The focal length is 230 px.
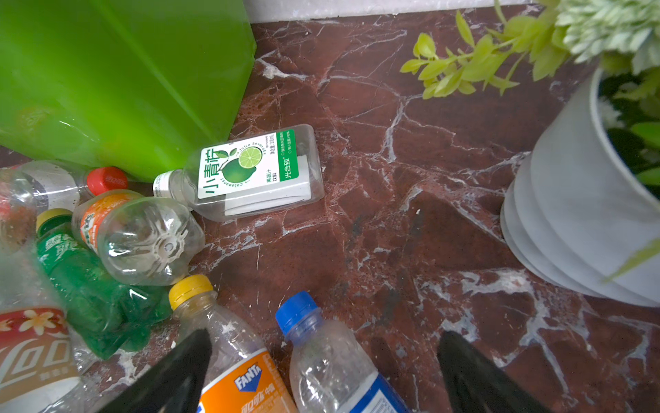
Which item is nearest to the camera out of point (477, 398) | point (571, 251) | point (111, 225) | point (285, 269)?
point (477, 398)

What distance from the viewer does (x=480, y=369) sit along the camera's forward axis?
0.230 feet

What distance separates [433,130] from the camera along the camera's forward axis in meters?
0.24

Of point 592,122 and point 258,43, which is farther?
point 258,43

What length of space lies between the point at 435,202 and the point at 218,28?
281mm

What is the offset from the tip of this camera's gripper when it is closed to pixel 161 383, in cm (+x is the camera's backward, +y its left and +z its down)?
(2.8, 4.5, -0.3)

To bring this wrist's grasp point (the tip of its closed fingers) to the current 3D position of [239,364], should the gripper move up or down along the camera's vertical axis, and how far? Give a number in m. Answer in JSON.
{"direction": "down", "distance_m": 0.041}

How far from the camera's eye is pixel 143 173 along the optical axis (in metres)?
0.25

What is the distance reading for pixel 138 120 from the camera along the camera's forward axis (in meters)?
0.18

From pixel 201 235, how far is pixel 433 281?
0.19 metres

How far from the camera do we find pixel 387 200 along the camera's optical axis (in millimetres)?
223

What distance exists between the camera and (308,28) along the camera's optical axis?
33.8 centimetres

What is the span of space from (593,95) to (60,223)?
1.250 feet

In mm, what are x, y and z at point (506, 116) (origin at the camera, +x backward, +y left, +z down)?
(-237, -190, -88)

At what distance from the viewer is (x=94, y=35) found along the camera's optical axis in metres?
0.14

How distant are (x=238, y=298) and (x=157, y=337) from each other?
78mm

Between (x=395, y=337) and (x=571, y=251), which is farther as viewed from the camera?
(x=395, y=337)

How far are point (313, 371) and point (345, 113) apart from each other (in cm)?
23.8

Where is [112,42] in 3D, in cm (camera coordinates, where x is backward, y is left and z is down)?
(-15.0, 13.5, -10.1)

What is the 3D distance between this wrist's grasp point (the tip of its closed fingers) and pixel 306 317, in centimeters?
7.2

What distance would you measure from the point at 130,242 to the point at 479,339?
0.841 ft

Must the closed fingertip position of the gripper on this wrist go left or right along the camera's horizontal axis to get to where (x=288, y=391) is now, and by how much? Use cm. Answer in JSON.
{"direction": "left", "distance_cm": 2.4}

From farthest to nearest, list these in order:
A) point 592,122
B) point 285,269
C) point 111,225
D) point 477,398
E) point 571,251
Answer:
point 285,269
point 111,225
point 571,251
point 592,122
point 477,398

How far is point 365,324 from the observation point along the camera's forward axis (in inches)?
7.38

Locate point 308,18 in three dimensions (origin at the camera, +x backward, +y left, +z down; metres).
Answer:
(-0.356, 0.019, -0.273)

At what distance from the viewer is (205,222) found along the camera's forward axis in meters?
0.24

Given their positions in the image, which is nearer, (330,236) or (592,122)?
(592,122)
